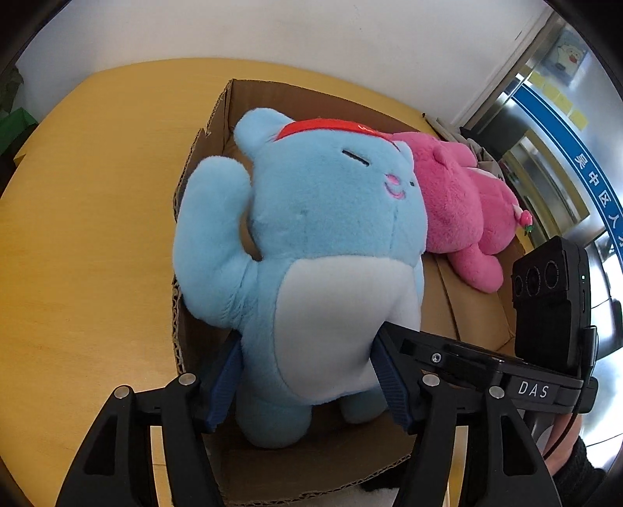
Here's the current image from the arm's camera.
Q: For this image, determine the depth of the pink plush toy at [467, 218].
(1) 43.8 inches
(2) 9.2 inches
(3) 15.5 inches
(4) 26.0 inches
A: 2
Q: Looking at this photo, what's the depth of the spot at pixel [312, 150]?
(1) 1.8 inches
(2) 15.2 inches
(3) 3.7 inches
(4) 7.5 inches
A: 3
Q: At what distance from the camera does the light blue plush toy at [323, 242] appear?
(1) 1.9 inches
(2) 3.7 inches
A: 2
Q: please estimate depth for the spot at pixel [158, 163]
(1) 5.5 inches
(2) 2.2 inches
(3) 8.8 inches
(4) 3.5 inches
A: 3
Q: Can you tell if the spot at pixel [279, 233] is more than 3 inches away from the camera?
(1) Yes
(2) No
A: 1
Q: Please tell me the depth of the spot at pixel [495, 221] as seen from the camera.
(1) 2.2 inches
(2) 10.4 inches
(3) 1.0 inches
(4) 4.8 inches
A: 2
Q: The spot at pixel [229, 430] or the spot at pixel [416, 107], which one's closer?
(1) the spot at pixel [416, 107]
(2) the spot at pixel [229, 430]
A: 2
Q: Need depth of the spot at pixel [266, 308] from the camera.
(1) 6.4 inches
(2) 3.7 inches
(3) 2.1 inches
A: 2
